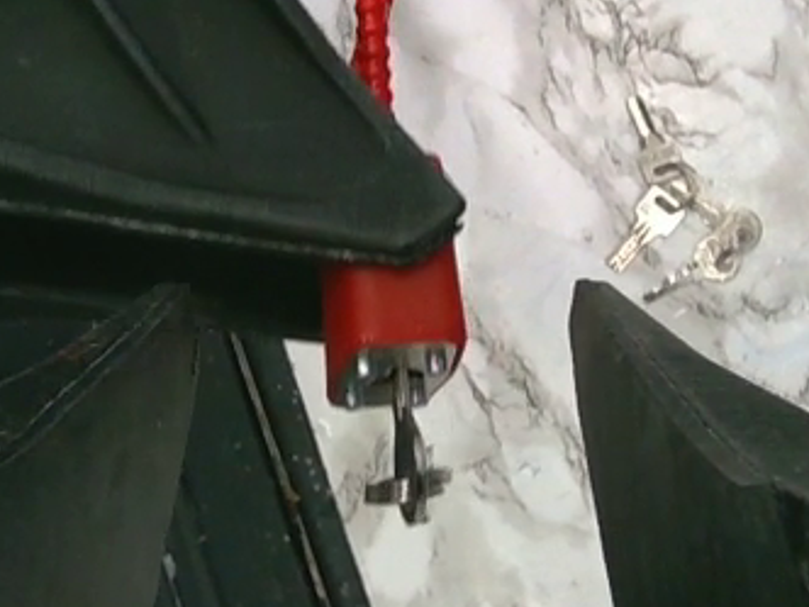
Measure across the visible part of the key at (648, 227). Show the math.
Real size ~ 4.0 cm
Edge pixels: (620, 271), (671, 194)
Apparent size = sqrt((671 - 620)**2 + (271 - 194)**2) = 92 px
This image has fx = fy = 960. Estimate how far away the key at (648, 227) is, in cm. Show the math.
Depth = focal length * real size / apparent size = 960 * 4.0 / 92 = 41.7 cm
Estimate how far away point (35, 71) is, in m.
0.135
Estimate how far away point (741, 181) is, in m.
0.410
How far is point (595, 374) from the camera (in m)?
0.129
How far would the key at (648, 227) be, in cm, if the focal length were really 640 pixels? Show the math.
Depth = focal length * real size / apparent size = 640 * 4.0 / 92 = 27.8 cm
